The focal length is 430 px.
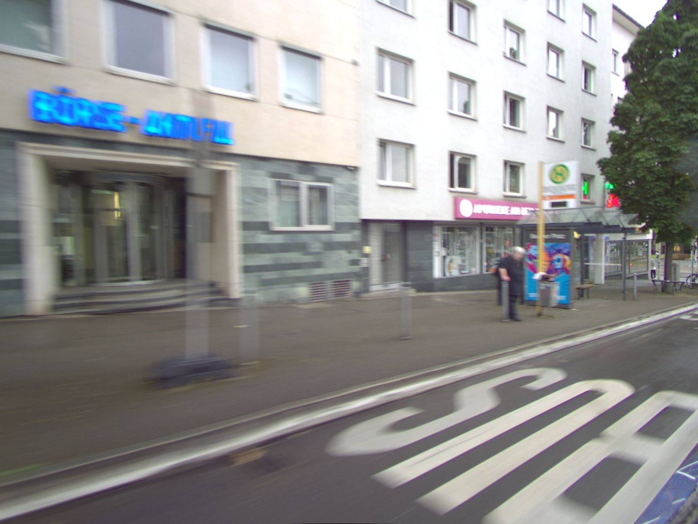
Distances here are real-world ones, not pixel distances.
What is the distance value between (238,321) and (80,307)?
11.0 feet

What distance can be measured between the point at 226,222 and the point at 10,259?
4.26 meters

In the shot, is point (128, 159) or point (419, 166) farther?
point (419, 166)

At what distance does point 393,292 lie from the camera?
45.7 ft

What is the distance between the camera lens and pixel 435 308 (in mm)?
10938

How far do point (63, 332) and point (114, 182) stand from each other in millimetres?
4428

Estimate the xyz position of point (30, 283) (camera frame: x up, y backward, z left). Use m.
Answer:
(-0.38, -8.01, 5.94)

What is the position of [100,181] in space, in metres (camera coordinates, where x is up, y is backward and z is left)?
(1.82, -10.04, 5.83)

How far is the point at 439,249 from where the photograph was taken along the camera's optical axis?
53.1ft

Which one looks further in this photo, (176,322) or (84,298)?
(84,298)

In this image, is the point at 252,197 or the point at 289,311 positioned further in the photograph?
the point at 252,197

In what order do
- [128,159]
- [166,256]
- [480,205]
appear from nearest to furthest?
[128,159] < [166,256] < [480,205]

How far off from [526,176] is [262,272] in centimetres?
1289

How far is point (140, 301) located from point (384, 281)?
7.65 metres

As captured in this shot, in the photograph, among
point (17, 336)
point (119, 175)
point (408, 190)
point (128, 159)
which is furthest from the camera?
point (408, 190)

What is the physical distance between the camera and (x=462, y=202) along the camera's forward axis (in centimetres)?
1545

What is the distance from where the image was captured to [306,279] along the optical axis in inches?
463

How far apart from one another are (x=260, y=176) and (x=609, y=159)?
16.3 meters

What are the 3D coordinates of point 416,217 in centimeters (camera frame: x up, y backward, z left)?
(142, -1427, -222)

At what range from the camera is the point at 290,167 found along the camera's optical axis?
11340 millimetres

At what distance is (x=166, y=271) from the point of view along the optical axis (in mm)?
11777

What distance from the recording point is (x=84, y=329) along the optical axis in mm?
7239

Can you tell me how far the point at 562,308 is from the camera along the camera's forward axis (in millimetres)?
10813
